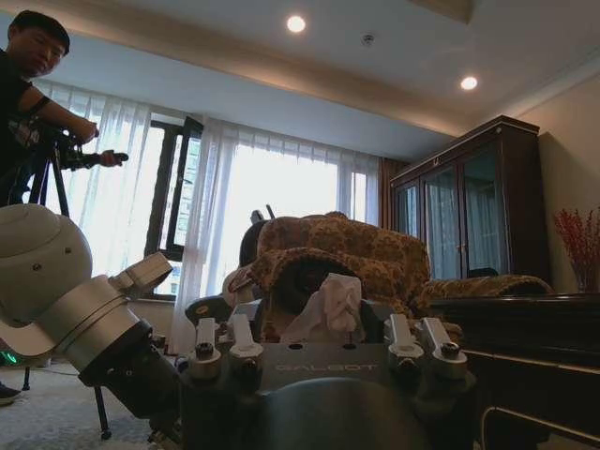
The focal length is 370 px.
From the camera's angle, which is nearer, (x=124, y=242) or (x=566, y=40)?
(x=566, y=40)

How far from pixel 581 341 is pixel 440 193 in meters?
3.12

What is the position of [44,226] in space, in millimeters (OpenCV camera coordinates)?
(-213, 0, 308)

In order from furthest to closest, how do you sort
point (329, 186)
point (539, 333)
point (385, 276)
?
point (329, 186) > point (385, 276) > point (539, 333)

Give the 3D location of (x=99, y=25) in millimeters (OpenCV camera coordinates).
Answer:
(-1419, -1454, 2630)

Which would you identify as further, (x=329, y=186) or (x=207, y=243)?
(x=329, y=186)

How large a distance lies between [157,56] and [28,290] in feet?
9.75

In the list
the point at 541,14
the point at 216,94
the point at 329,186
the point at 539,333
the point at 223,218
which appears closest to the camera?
the point at 539,333

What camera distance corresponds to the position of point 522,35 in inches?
102.31

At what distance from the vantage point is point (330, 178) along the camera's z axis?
4161 mm

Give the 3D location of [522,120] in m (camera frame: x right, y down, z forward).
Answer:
(1.954, -0.913, 3.131)

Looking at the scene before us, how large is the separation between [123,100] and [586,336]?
3.87m

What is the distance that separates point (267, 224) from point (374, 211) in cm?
261.3

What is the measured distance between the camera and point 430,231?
11.530 ft

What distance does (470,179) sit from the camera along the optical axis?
3093mm

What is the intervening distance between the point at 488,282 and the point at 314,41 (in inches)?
88.01

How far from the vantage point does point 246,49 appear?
299.0 cm

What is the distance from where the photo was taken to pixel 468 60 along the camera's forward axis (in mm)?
2898

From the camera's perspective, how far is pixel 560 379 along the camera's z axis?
55.8 centimetres

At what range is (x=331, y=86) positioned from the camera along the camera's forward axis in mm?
3210

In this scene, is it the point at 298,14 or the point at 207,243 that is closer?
the point at 298,14

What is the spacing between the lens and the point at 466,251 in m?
3.02

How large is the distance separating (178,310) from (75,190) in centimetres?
137.3
